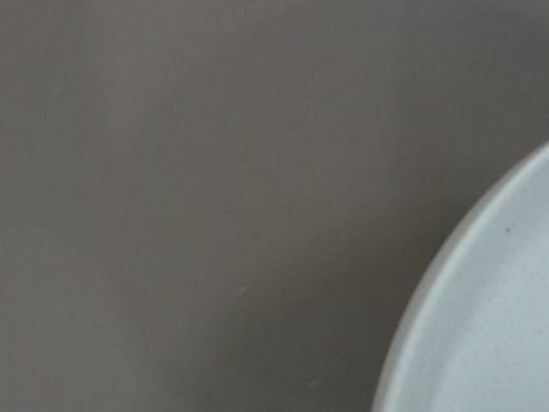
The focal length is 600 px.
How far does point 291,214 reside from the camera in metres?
0.188

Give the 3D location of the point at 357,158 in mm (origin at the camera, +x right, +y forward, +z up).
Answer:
(27, 188, 15)

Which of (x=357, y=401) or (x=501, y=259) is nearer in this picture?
(x=501, y=259)

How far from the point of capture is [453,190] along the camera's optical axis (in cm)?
19.7

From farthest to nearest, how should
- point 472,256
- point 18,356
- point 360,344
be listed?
1. point 360,344
2. point 18,356
3. point 472,256

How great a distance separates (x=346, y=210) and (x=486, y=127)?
56mm

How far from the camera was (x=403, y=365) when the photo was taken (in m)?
0.154

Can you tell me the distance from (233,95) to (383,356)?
10.2 cm

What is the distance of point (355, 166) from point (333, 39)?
40 mm

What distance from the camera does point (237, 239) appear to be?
18.6 centimetres

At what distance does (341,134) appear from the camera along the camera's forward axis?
185 millimetres

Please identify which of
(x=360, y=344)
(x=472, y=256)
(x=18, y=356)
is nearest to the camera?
(x=472, y=256)

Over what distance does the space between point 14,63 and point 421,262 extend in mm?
138

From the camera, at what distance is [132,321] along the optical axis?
0.186 metres

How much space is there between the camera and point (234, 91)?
17.7 centimetres

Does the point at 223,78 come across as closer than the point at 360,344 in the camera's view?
Yes

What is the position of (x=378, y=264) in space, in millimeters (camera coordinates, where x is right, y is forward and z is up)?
(34, 197, -19)

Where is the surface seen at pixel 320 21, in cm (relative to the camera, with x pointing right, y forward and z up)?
(1.4, 17.7, 5.6)

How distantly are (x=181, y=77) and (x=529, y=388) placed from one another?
5.39 inches

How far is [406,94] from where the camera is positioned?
18.7cm

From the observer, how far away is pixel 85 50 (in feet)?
0.548

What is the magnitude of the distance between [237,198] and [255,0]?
0.194ft
